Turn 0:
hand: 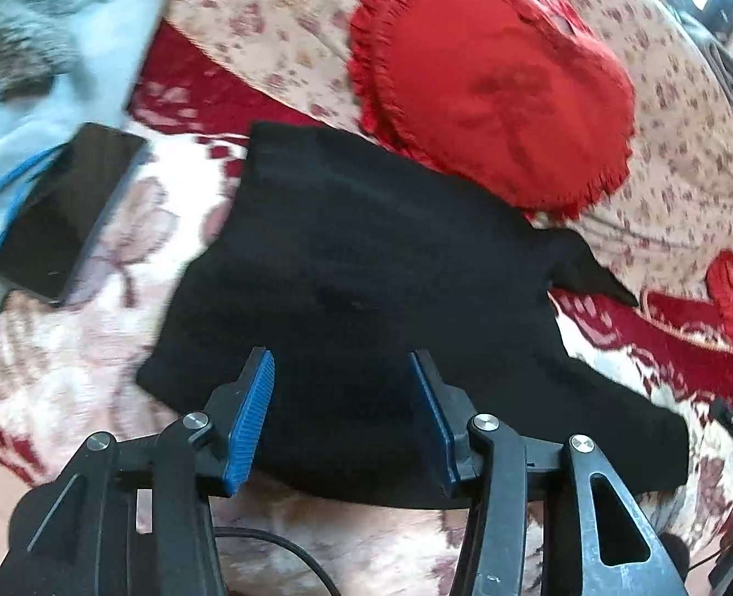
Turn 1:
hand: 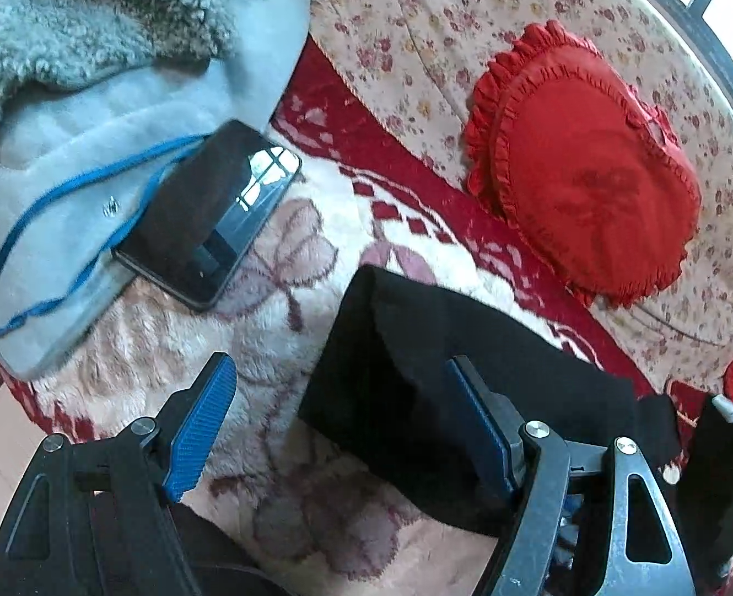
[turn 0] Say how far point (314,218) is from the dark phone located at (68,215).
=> 18.1 centimetres
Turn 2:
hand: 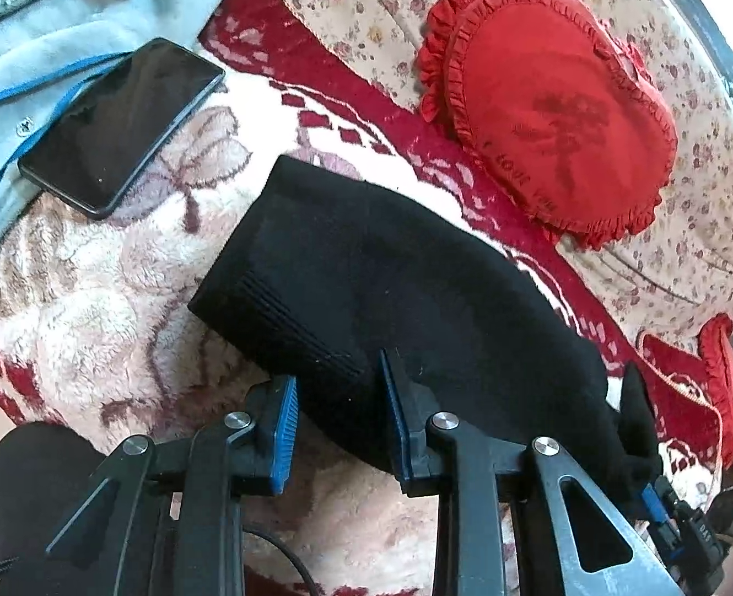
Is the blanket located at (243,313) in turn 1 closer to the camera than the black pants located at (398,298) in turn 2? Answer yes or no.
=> no
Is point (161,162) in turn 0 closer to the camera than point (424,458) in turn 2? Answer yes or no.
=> no
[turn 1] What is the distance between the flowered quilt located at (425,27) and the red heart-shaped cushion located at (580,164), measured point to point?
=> 31.5 centimetres
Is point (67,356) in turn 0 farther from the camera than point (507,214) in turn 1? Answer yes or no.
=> no
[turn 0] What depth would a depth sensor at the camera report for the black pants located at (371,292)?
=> 21.0 centimetres
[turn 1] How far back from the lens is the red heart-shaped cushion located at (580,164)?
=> 34.0 centimetres
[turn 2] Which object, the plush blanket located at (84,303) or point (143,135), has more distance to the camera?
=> point (143,135)
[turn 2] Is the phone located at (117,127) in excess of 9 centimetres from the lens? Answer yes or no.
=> yes
